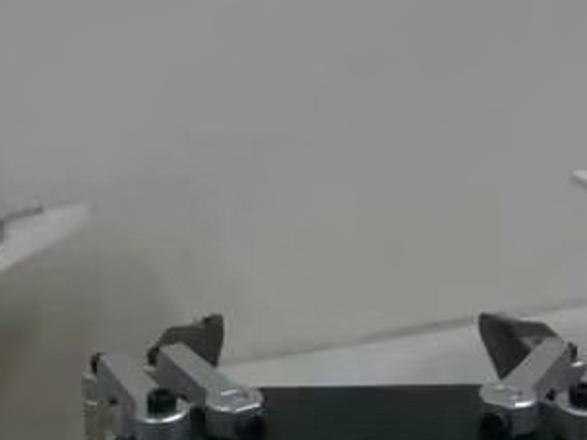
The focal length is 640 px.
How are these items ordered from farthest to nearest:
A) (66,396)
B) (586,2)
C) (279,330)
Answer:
1. (66,396)
2. (279,330)
3. (586,2)

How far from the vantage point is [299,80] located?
2.126 ft

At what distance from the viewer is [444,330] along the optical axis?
664 millimetres

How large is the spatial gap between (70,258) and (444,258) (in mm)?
409

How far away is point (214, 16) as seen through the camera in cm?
64.7

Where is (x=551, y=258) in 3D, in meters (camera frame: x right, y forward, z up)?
(0.264, 0.648, -0.039)

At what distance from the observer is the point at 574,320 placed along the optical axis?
617 millimetres

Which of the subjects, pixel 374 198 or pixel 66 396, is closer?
pixel 374 198

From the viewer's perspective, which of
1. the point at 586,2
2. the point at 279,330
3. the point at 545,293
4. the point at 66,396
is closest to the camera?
the point at 586,2

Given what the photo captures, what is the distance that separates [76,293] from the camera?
72.9 cm

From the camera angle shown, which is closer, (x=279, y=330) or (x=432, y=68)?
(x=432, y=68)

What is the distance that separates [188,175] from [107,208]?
0.328 feet

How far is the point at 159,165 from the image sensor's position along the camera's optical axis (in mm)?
687

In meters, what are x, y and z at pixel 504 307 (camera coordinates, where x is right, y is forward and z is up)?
(0.220, 0.666, -0.090)

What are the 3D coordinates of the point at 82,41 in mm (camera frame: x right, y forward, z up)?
(-223, 672, 189)

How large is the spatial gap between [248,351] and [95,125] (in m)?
0.296

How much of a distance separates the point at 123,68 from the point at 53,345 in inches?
12.81

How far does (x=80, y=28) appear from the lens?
66.9 cm

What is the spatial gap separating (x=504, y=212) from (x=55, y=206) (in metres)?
0.482

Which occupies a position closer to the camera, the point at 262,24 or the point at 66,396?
the point at 262,24

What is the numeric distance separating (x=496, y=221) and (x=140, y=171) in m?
0.379

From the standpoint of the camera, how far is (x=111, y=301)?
0.725m

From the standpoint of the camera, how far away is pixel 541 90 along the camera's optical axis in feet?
2.021
